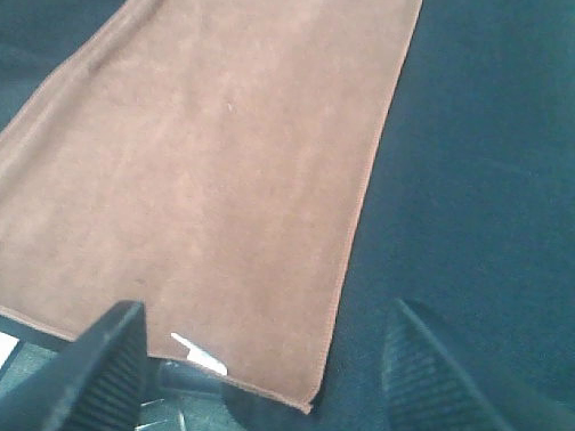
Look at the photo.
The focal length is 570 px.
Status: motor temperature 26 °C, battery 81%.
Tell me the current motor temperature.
The motor temperature is 26 °C.
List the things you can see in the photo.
I can see a tan cloth with a small white tag, a dark blue fabric surface, and two dark gripper fingers at the bottom edge.
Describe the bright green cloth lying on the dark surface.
The cloth is tan or peach, not green.
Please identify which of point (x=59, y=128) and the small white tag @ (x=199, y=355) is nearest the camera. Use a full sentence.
Weighing point (x=59, y=128) against the small white tag @ (x=199, y=355) for camera distance, the nearer is the small white tag @ (x=199, y=355).
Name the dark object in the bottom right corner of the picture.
A gripper finger.
